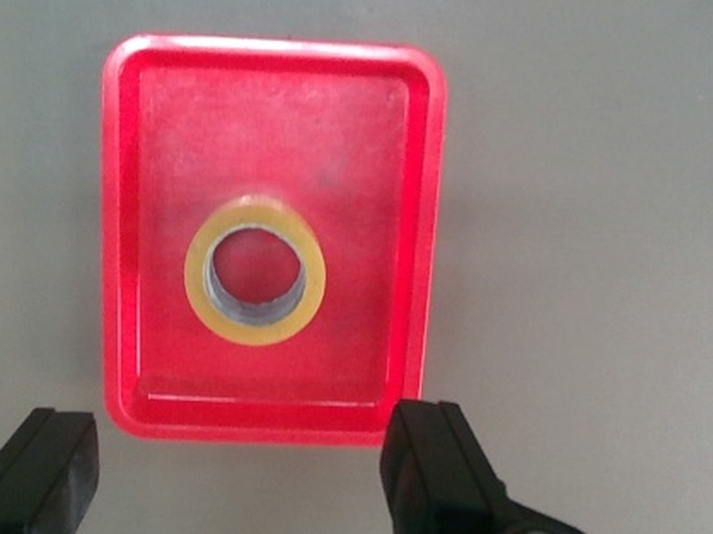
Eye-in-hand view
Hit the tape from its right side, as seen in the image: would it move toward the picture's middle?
no
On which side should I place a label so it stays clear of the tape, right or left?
right
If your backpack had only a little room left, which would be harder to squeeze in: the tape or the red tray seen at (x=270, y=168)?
the red tray
